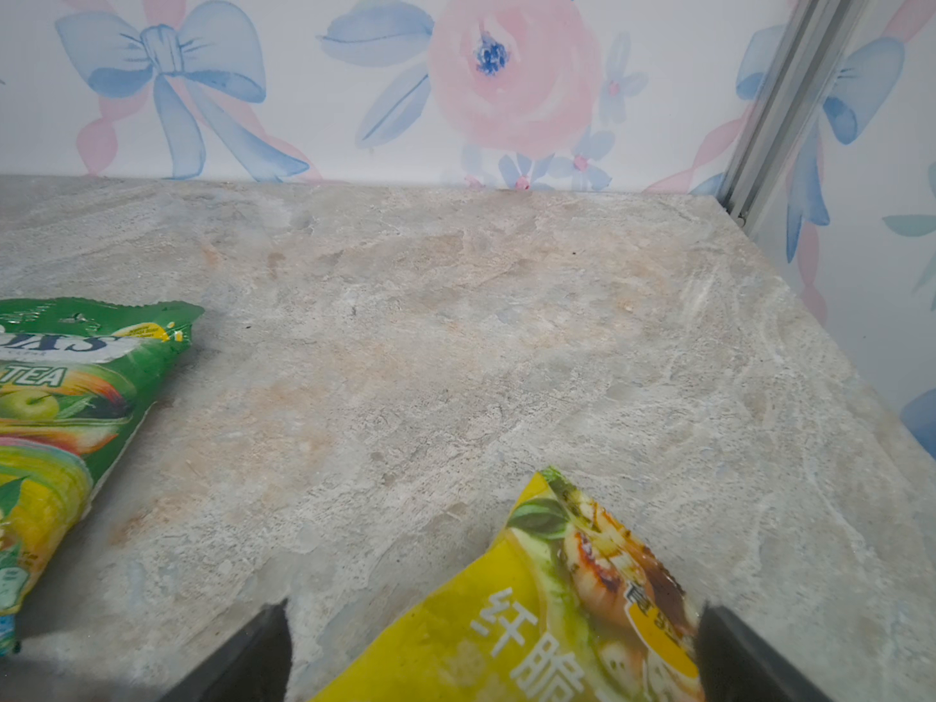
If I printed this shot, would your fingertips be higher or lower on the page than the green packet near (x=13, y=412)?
Lower
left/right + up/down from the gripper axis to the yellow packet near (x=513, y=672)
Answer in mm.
6 mm right; 35 mm down
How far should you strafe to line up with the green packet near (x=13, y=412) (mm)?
190 mm left
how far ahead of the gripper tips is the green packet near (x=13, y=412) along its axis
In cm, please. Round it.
About 9 cm
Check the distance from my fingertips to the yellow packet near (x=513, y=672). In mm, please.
About 38 mm
